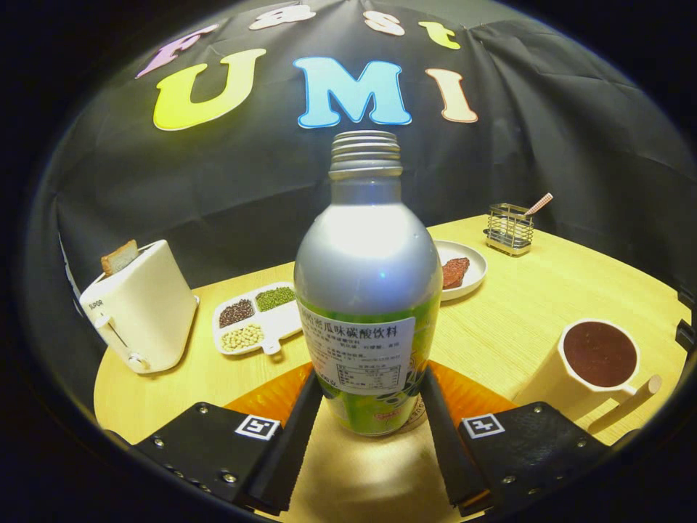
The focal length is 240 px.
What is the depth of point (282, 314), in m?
0.311
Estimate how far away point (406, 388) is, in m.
0.106
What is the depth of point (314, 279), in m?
0.082
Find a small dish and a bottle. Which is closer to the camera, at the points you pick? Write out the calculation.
Small dish: at (451, 249), depth ≈ 44.1 cm
Bottle: at (367, 260), depth ≈ 7.8 cm
Comparison: 7.8 < 44.1
Closer to the camera: bottle
